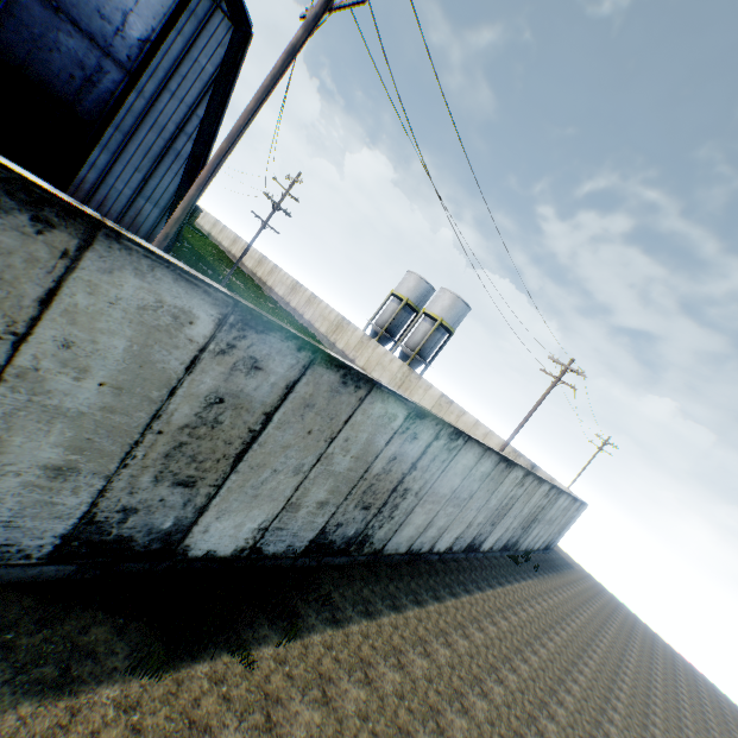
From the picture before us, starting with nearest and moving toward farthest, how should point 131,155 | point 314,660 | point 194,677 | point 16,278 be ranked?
point 16,278, point 194,677, point 314,660, point 131,155

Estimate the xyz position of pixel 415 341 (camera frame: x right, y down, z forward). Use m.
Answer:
(5.02, -2.98, 40.98)

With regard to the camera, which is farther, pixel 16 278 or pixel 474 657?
pixel 474 657

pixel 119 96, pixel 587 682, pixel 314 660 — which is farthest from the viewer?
pixel 119 96

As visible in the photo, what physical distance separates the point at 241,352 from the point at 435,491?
621 cm

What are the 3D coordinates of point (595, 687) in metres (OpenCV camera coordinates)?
(6.54, 9.16, 10.99)

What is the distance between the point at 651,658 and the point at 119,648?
23.0 m

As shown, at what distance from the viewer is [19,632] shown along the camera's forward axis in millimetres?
3730

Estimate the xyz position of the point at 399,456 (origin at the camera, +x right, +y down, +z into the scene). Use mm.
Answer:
(572, 1616, 7025)

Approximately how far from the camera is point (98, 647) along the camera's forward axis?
159 inches

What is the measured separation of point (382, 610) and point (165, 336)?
6.93m

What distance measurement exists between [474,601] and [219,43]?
23.2 metres

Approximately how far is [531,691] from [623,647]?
37.1ft

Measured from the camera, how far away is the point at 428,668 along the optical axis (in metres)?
7.06

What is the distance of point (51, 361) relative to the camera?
312 cm

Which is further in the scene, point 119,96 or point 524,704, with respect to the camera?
point 119,96

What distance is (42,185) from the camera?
257 cm

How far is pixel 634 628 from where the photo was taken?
20.5 meters

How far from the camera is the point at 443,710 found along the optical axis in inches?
253

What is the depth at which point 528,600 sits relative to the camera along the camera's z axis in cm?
1357

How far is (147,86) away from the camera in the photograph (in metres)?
15.6

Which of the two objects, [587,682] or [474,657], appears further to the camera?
[587,682]

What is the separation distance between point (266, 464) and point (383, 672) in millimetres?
4184
